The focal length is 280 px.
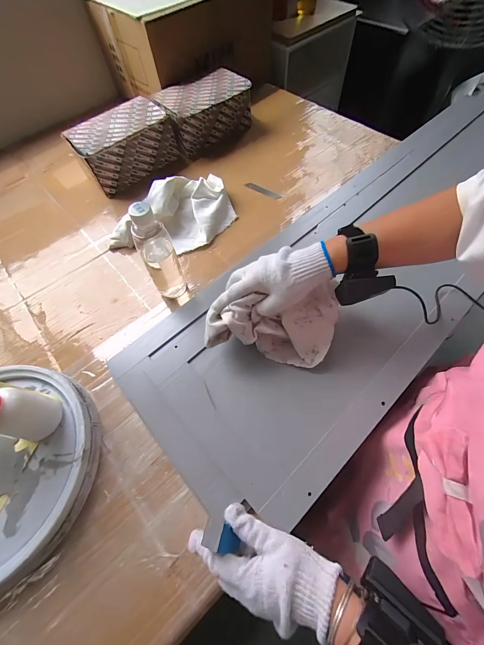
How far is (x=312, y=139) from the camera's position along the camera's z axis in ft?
2.613

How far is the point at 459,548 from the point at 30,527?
469mm

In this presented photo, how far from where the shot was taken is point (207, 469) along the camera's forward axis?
1.216ft

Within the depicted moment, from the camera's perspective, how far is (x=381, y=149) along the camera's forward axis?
2.447 ft

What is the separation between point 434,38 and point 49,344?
1601mm

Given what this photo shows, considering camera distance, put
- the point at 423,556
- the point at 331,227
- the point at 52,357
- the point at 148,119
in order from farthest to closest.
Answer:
1. the point at 148,119
2. the point at 331,227
3. the point at 52,357
4. the point at 423,556

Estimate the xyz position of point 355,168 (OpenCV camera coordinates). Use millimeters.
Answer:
(292, -399, 715)

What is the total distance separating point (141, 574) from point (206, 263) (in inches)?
19.99

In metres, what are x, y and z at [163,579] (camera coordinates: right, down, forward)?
(-0.098, 0.320, 0.345)

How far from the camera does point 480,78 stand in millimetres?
1430

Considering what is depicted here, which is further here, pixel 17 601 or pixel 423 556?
pixel 17 601

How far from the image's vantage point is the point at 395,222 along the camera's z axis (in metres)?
0.337

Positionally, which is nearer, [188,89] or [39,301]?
[39,301]

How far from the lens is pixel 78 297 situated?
57.1 centimetres

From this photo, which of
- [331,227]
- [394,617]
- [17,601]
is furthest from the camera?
[331,227]

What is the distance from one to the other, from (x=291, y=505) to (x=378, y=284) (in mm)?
298

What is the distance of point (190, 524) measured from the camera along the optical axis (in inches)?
14.61

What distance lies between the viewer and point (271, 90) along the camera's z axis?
39.57 inches

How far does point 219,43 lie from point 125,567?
1257mm

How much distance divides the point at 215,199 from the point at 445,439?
0.614 metres

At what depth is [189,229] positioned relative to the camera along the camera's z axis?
25.40 inches

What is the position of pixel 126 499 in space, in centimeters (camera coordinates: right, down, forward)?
(-16.3, 24.9, 39.0)

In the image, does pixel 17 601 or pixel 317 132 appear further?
pixel 317 132
